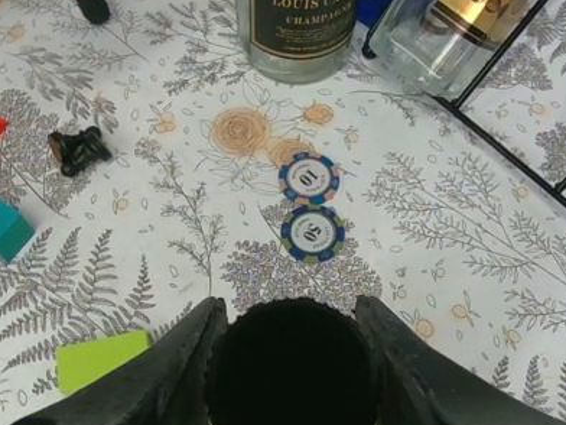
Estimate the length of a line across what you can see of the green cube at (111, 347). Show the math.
Real size ≈ 5.1 cm
Opposite edges: (58, 374), (144, 331)
Size in the image = √((144 − 58)² + (374 − 331)²) = 96 px
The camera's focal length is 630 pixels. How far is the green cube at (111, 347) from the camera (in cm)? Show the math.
Distance = focal length × real size / size in the image = 630 × 5.1 / 96 = 33.5 cm
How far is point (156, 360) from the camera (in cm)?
10.2
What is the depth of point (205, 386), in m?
0.10
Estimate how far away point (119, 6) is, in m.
0.48
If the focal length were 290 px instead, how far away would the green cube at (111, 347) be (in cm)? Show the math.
Distance = focal length × real size / size in the image = 290 × 5.1 / 96 = 15.4 cm
